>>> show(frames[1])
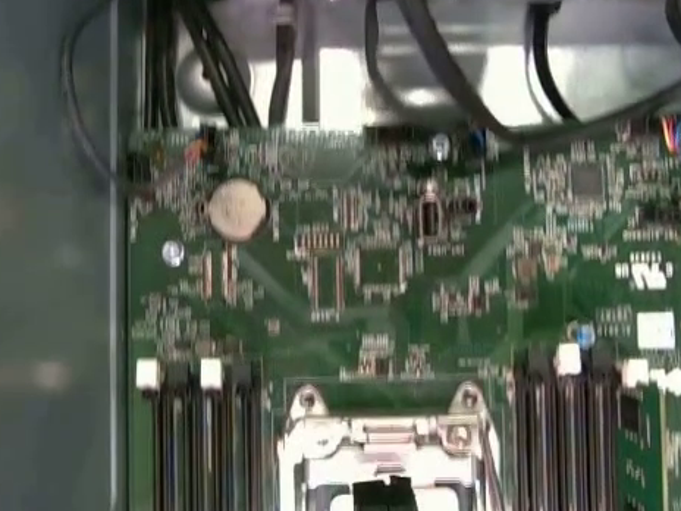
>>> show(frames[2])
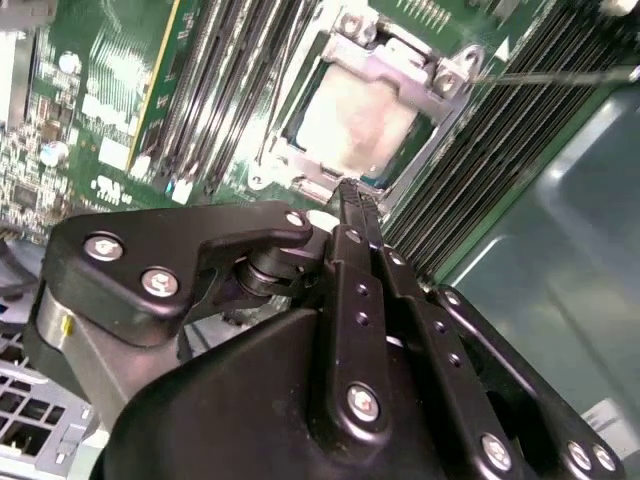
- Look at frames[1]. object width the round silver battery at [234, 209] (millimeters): 21
